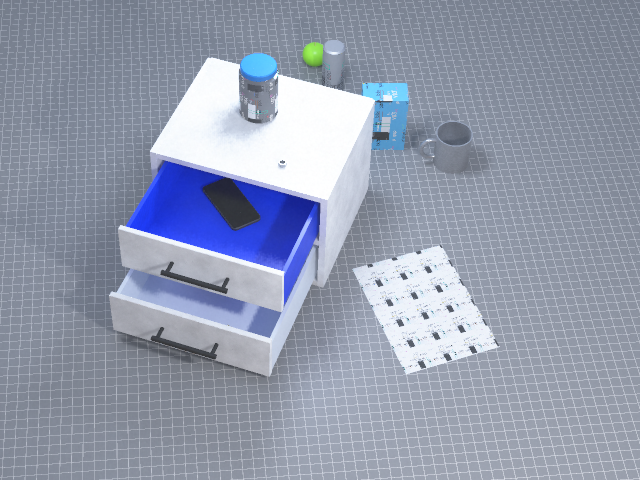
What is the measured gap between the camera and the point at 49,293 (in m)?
2.883

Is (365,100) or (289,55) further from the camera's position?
(289,55)

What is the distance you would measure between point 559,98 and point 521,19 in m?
0.306

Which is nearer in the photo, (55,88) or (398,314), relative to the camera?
(398,314)

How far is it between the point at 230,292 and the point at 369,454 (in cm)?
41.5

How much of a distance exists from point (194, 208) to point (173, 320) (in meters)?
0.272

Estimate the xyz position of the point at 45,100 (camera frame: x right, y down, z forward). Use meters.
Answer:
(-0.657, -0.334, 3.279)

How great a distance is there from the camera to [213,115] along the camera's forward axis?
2.867m

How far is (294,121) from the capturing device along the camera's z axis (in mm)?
2862

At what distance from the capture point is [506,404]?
107.42 inches

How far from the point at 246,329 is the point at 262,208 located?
0.257 metres

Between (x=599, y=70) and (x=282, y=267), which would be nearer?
(x=282, y=267)

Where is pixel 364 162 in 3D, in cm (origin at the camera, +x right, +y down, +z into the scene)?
(9.7, -16.9, 298.6)

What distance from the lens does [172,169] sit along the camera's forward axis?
286.1cm

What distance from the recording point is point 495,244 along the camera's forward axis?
3.013 metres

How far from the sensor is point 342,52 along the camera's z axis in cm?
323.0

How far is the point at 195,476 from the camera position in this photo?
259.6 centimetres
